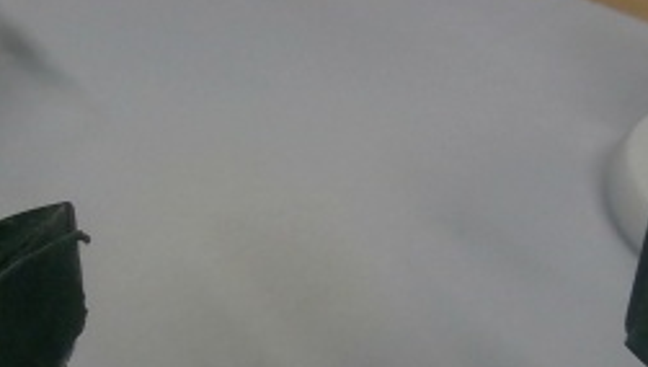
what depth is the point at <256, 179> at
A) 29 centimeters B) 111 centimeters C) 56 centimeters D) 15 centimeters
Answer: A) 29 centimeters
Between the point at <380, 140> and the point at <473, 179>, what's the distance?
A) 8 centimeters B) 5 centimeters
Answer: B) 5 centimeters
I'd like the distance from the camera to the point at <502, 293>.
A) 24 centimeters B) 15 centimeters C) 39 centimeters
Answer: A) 24 centimeters
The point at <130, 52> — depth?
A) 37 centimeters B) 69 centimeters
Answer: A) 37 centimeters
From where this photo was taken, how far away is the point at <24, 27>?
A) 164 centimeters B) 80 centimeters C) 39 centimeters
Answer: C) 39 centimeters
